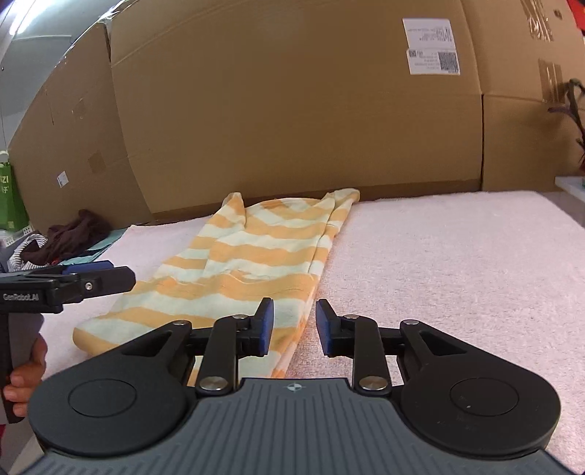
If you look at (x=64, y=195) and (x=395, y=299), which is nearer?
(x=395, y=299)

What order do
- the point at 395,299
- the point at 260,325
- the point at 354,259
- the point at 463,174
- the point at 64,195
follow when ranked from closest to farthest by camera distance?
the point at 260,325, the point at 395,299, the point at 354,259, the point at 463,174, the point at 64,195

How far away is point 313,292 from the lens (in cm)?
21.6

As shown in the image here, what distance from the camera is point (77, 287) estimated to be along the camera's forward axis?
13.0cm

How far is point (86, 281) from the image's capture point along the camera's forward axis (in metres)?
0.136

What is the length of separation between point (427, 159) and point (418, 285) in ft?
0.815

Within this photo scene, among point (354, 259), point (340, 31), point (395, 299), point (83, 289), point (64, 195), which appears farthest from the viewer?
point (64, 195)

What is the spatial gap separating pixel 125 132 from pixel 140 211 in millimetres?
204

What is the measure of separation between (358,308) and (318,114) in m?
0.294

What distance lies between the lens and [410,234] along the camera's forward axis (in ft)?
0.921

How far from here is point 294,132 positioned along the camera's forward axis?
397 millimetres

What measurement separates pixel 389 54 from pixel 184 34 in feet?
1.109

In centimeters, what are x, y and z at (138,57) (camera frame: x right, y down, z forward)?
(-30.4, -34.9, 37.5)

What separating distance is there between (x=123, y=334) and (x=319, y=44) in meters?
0.418

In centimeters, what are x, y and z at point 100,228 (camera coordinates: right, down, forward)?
(-53.9, -2.4, 61.6)

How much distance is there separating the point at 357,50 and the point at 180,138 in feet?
1.102

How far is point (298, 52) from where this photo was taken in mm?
330

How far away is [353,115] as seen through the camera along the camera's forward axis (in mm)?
363

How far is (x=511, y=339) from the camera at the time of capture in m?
0.125

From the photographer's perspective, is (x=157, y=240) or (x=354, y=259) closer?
(x=354, y=259)

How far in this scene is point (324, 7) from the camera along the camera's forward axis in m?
0.286

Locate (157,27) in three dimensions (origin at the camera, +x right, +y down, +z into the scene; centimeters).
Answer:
(-25.4, -38.6, 34.1)

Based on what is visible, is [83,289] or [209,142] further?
[209,142]
